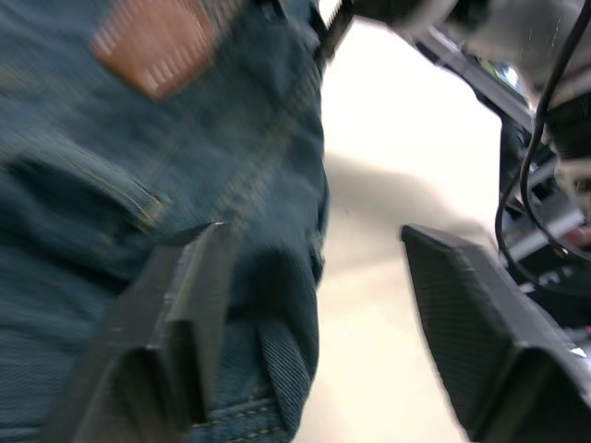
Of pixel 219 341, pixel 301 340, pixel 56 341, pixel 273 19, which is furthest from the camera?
pixel 273 19

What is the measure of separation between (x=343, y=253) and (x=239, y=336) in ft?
0.285

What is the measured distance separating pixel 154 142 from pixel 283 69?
4.02 inches

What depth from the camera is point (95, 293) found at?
0.113 metres

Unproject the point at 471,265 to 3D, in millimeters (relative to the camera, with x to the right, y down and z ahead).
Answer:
(34, 8, 68)

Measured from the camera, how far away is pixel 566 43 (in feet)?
0.661

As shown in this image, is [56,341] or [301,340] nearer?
[56,341]

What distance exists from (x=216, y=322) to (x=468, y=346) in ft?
0.157

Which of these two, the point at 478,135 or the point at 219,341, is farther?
the point at 478,135

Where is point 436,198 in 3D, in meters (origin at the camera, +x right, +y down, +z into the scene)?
(0.118, -0.019, 0.296)

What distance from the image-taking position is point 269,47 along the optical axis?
0.718 ft

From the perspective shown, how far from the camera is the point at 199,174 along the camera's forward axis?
0.499 feet

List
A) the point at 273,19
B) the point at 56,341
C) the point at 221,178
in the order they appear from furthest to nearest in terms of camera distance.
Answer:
the point at 273,19 > the point at 221,178 > the point at 56,341

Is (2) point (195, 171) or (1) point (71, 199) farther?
(2) point (195, 171)

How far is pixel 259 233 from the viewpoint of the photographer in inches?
5.43

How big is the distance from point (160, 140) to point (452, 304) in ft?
0.439

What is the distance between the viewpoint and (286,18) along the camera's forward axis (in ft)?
0.733

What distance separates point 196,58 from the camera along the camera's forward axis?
0.456ft

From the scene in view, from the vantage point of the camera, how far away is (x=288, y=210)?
0.159 meters

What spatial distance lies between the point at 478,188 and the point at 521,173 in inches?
3.83

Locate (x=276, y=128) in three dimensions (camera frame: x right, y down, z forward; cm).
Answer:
(-0.9, -5.1, 19.9)

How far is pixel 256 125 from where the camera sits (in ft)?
0.634
